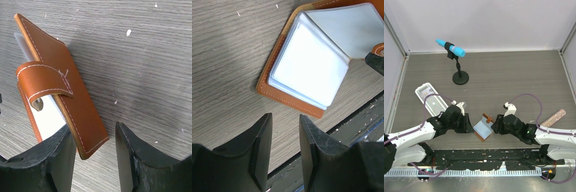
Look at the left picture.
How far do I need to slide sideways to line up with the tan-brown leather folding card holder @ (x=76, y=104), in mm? Left: 14 millimeters.
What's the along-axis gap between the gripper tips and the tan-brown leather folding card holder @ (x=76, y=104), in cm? 1.0 centimeters.
